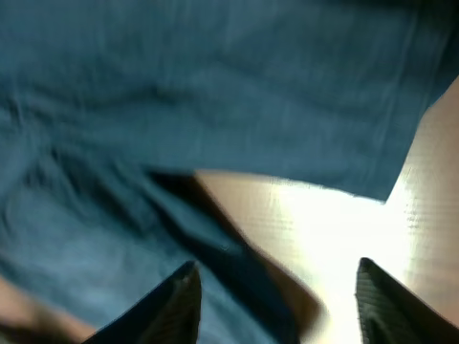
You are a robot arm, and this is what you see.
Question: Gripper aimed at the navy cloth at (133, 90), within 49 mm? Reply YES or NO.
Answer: NO

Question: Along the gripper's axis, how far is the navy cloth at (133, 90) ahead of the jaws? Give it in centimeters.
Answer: 14.0 cm

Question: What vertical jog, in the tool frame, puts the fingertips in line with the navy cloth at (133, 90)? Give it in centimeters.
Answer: up 3.4 cm

